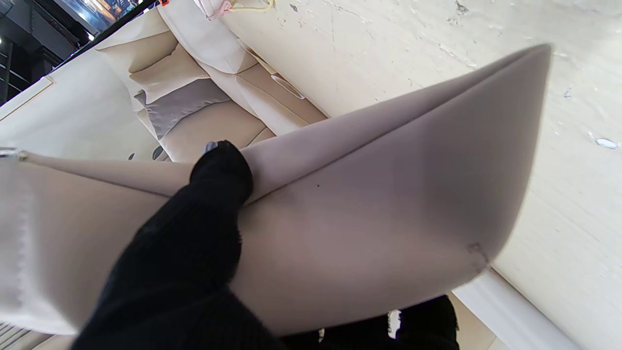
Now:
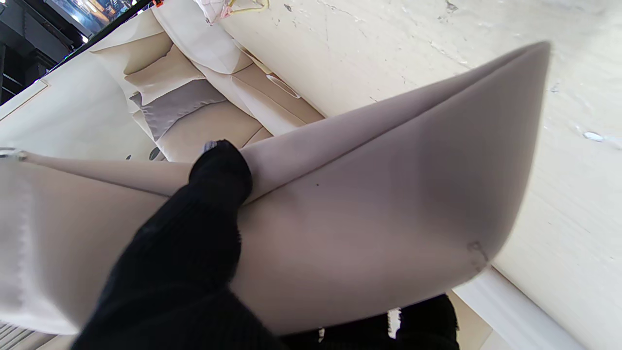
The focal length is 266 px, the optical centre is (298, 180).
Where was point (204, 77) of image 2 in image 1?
[208, 76]
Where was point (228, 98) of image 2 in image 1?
[232, 98]
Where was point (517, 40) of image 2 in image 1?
[528, 43]
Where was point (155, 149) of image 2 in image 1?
[158, 148]
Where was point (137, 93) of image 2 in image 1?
[141, 92]
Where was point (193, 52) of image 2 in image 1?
[198, 52]
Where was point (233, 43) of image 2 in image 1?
[239, 43]
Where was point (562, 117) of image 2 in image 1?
[573, 122]
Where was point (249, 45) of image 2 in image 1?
[253, 45]
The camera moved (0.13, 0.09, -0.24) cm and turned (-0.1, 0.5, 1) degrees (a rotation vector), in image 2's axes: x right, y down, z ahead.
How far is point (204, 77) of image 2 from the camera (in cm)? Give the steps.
Same point in image 1: (208, 76)
Lens distortion: small
Without the rotation = (208, 76) rotated by (0.1, -0.5, -1) degrees = (204, 77)
Parallax in x = 204 − 204 = 0 px, too small to triangulate
Estimated depth ≈ 72.7 cm
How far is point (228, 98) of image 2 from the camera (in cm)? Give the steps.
Same point in image 1: (232, 98)
Lens distortion: small
Without the rotation = (232, 98) rotated by (0.1, -0.5, -1) degrees = (228, 98)
Parallax in x = 228 − 228 = 0 px, too small to triangulate
Estimated depth ≈ 66.0 cm
